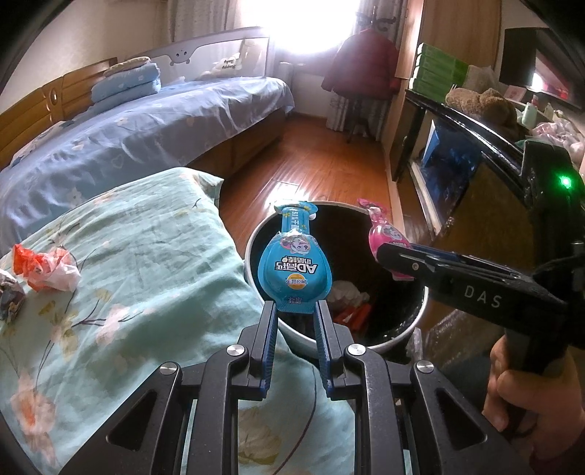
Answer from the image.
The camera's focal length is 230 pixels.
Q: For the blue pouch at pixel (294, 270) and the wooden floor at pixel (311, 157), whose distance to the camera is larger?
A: That would be the wooden floor.
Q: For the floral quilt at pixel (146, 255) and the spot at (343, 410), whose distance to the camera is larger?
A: That would be the floral quilt at pixel (146, 255).
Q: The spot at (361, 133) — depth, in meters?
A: Approximately 1.991m.
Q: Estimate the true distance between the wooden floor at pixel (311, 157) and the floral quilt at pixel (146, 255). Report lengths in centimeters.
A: Around 146.7cm, point to point.
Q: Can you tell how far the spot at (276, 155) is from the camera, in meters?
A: I'd say 1.421m.
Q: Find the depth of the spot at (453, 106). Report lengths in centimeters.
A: I'd estimate 61.1cm.
